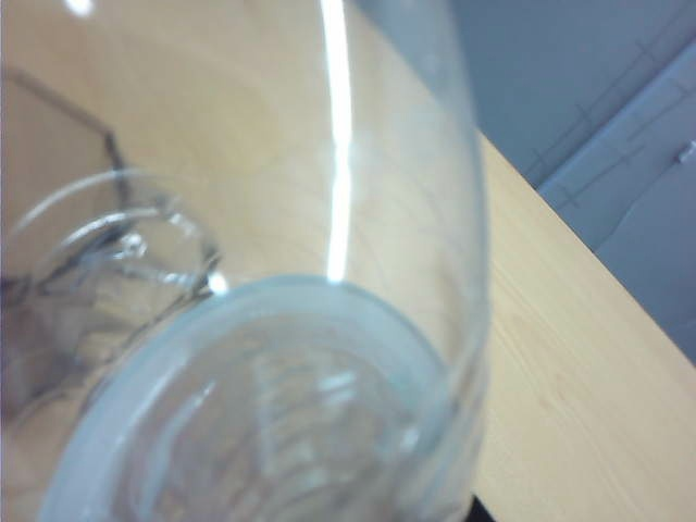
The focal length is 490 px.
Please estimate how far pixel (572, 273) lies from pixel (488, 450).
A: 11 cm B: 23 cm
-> B
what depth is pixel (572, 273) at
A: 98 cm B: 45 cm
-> B
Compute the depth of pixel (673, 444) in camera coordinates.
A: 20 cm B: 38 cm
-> B
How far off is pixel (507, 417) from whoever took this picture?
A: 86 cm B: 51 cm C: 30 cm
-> C
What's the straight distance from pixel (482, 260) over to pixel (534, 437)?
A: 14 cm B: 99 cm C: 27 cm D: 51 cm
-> A
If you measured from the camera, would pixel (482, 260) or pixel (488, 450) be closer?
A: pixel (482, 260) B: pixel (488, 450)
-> B
